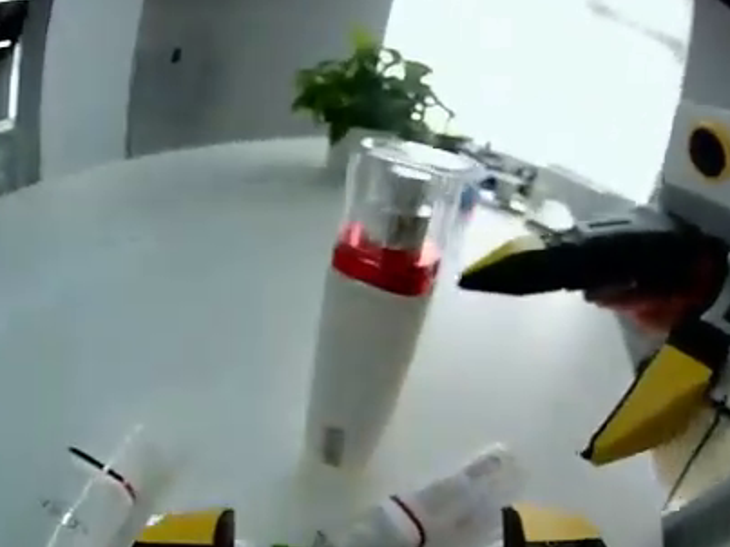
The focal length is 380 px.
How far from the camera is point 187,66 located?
2.365 meters

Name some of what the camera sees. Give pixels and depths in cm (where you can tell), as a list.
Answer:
- dark ring [105, 470]
- round white worktop [100, 301]: 29.1 cm

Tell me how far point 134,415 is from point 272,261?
0.246 meters

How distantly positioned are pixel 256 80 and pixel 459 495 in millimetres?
2718

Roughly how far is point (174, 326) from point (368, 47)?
32.52 inches

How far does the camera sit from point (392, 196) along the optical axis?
0.131 meters

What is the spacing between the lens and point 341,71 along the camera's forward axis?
2.643 ft

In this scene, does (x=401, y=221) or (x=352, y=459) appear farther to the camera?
(x=352, y=459)

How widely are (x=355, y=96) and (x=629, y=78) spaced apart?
1.778 meters

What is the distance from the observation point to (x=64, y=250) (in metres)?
0.366

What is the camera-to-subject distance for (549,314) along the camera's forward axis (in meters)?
0.441

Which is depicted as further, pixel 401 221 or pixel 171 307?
pixel 171 307

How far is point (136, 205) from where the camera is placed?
1.745 feet

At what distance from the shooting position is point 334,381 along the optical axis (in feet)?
0.519

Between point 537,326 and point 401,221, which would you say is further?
point 537,326

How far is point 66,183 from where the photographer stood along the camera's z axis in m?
0.636

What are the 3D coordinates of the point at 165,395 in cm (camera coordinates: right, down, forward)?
(-12.9, 7.4, 21.4)

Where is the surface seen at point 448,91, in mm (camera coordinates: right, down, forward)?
(476, -1075, 2027)
